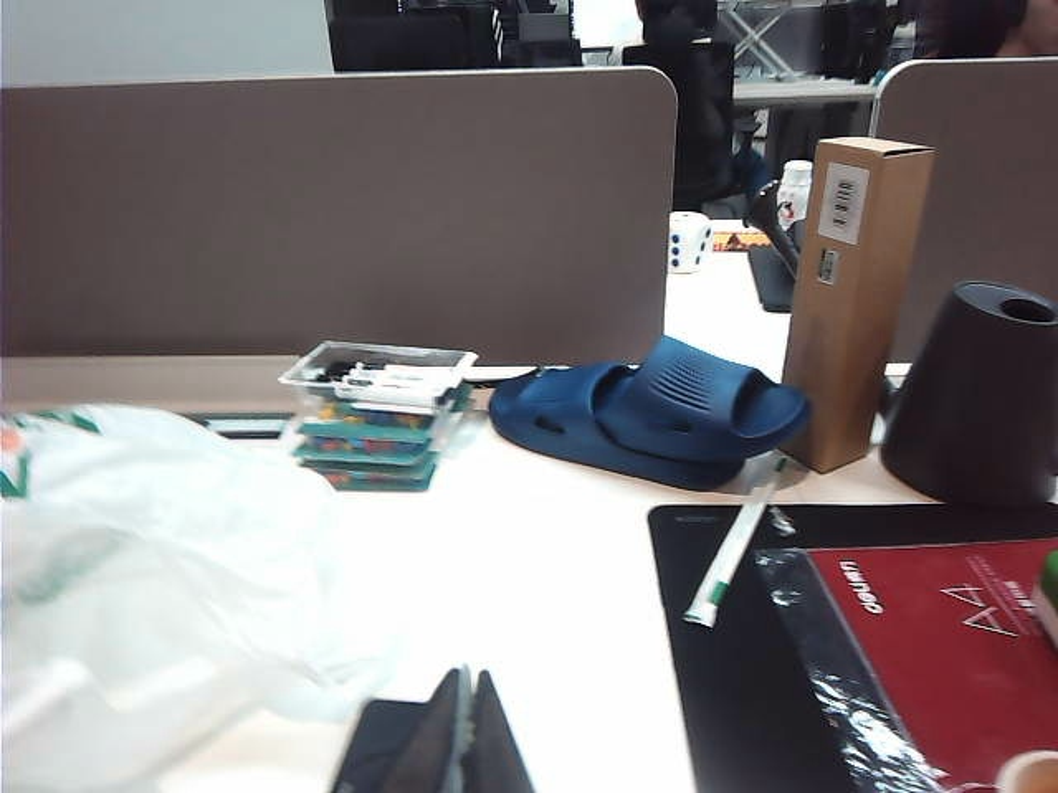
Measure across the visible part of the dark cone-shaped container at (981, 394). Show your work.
Real span ~ 19.4 cm
Edges: (969, 281), (969, 506)
Span in the image = 506 - 281 = 225 px
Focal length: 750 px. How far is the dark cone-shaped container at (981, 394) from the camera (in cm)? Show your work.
Depth = focal length * real span / span in the image = 750 * 19.4 / 225 = 64.7 cm
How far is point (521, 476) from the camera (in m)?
0.724
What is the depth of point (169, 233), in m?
0.826
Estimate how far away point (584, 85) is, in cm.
74.1
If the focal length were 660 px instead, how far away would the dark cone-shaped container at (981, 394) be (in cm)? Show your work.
Depth = focal length * real span / span in the image = 660 * 19.4 / 225 = 56.9 cm
